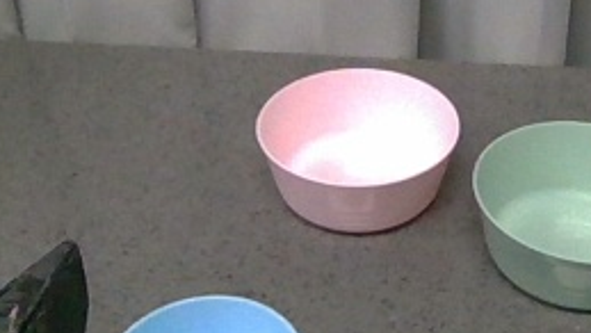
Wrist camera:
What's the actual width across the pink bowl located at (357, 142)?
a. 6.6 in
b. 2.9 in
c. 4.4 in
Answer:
c
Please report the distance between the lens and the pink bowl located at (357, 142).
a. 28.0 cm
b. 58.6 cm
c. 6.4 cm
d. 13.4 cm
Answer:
b
